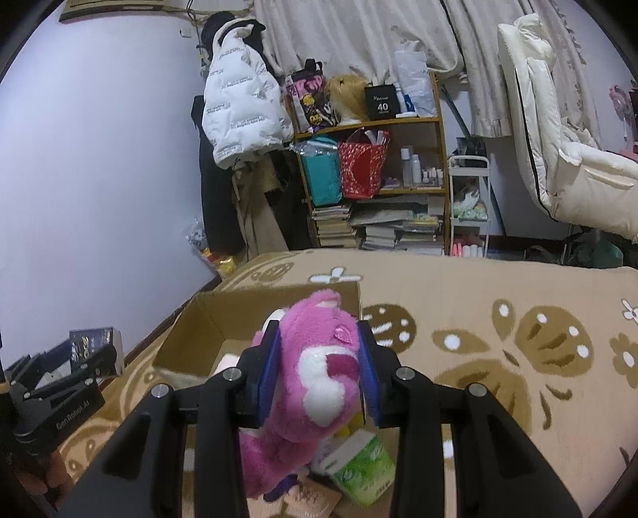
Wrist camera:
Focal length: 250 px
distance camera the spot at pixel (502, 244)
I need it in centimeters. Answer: Its depth is about 114.1 cm.
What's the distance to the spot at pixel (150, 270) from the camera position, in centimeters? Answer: I'd estimate 104.3 cm.
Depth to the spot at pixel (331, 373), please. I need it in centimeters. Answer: About 9.2 cm from the camera.
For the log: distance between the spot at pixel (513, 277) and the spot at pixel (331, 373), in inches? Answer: My estimate is 19.4 in.
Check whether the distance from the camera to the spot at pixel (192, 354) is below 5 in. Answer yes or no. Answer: no
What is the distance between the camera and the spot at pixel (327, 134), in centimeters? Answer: About 105.0 cm from the camera.
